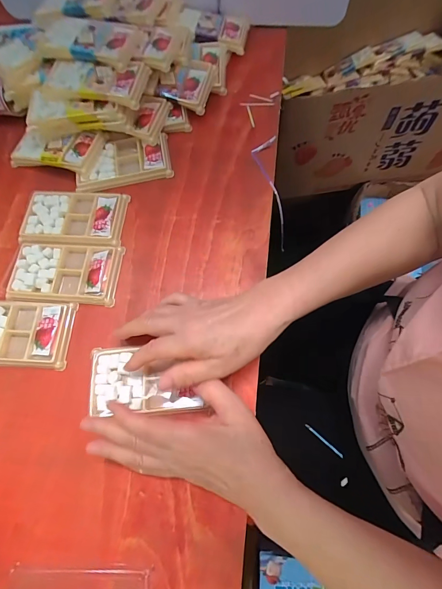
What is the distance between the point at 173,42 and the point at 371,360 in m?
0.512

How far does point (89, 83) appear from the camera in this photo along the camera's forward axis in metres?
0.416

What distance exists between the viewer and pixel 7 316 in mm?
373

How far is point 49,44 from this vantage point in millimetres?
428

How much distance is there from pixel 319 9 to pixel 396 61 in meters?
0.377

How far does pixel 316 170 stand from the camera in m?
0.774

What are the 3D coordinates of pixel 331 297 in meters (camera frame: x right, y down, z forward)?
(0.110, 0.003, 0.308)

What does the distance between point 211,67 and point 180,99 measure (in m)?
0.070

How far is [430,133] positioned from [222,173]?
58.6 centimetres

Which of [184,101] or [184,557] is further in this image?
[184,101]

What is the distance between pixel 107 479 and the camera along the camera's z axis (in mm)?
310

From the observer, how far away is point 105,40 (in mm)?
428

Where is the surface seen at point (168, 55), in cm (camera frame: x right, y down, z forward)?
(-7.4, -33.9, 44.0)

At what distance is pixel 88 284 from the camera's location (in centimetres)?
38.0

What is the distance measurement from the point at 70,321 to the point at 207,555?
0.921 feet

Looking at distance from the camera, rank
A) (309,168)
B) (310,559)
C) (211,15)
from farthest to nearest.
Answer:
(309,168)
(211,15)
(310,559)

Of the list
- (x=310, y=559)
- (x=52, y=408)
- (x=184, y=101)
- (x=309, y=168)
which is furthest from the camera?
(x=309, y=168)

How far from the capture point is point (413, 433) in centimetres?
26.5

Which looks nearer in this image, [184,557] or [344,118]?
[184,557]

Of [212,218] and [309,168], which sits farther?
[309,168]

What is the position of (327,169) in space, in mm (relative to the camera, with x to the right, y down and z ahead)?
(267, -312, 775)

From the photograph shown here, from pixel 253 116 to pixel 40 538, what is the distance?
577mm

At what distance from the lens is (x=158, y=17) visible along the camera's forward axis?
18.82 inches
